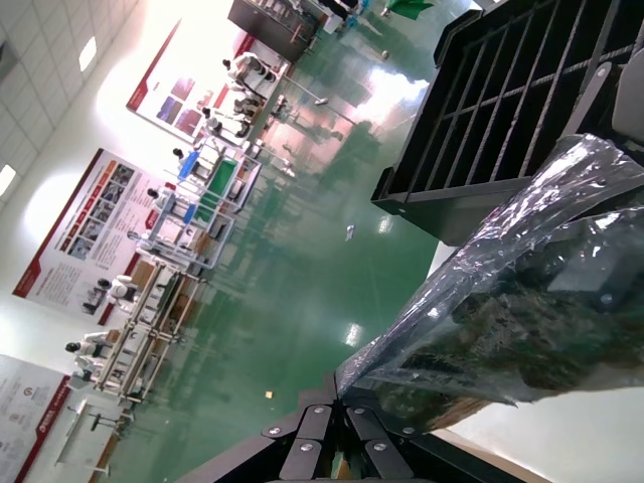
How do the surface at (499,185) and the surface at (52,125) compare, which is closer to the camera?
The surface at (499,185).
Does the surface at (573,57) fall at a range of less than 0.6m from the camera? (Y/N)
Y.
Can you see whether the surface at (335,271) or the surface at (144,37) is farther from the camera?
The surface at (144,37).
What's the distance from my viewpoint to the surface at (177,245), in meters?
~6.33m.
